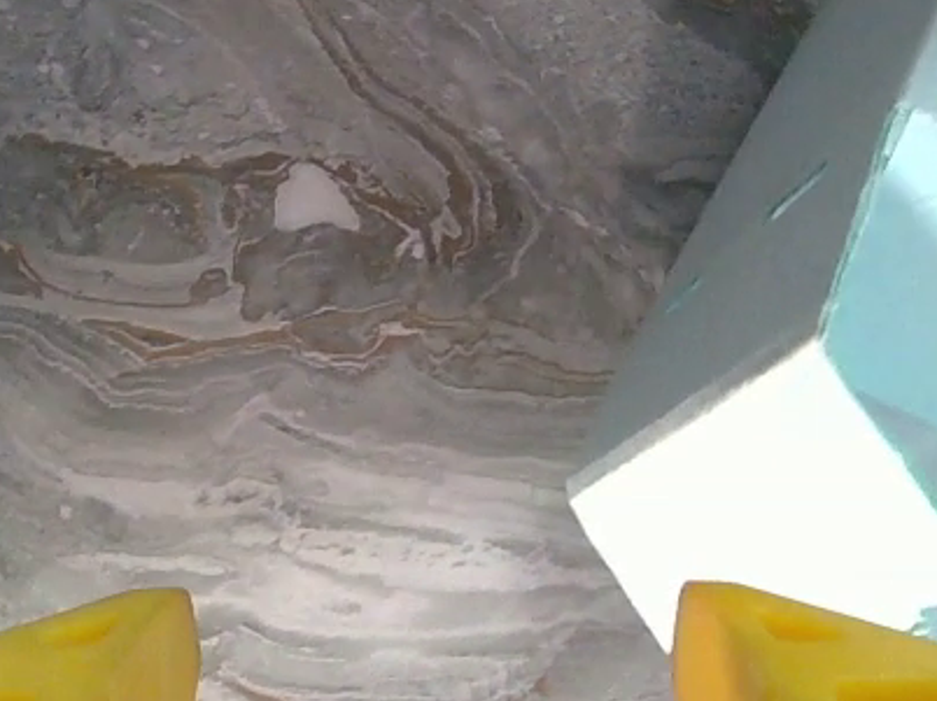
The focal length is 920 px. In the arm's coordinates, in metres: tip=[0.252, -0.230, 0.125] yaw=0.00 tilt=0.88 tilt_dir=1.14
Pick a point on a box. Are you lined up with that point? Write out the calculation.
Box: pixel (875, 294)
Going straight down, the gripper lands at: (193, 618)
Error right in the image ≈ 0.075 m
Error up in the image ≈ 0.047 m
Image right, in the arm's axes = (cos(yaw), sin(yaw)) = (cos(0.00), sin(0.00)) = (1.000, 0.000)
Image up, in the arm's axes = (-sin(yaw), cos(yaw)) = (0.000, 1.000)
Move = error right × image right + error up × image up = 0.075 × (1.000, 0.000) + 0.047 × (0.000, 1.000) = (0.075, 0.047) m
New position = tip + move = (0.252, -0.230) + (0.075, 0.047) = (0.327, -0.183) m
Distance to move = √(0.075² + 0.047²) = 0.089 m
Lined up (within 0.02 m)? 0.089 ≥ 0.02, so no
